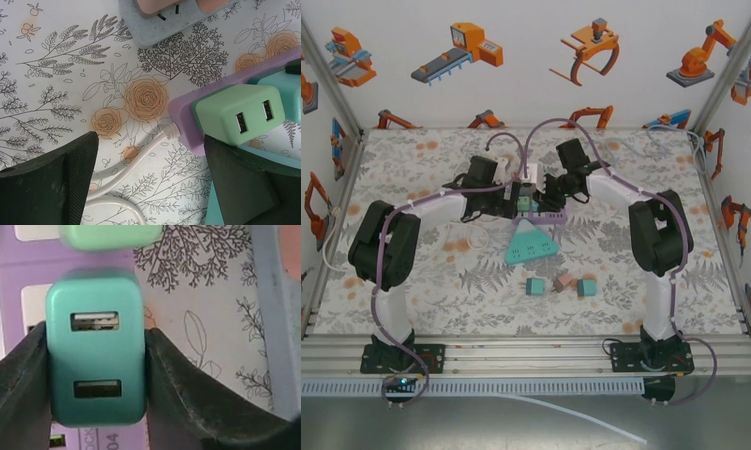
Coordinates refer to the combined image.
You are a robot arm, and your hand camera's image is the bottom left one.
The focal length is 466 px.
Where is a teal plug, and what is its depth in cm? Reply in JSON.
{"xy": [96, 371], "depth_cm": 12.2}
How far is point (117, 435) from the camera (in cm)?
17.2
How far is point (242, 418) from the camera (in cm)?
7.5
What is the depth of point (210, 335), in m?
0.205
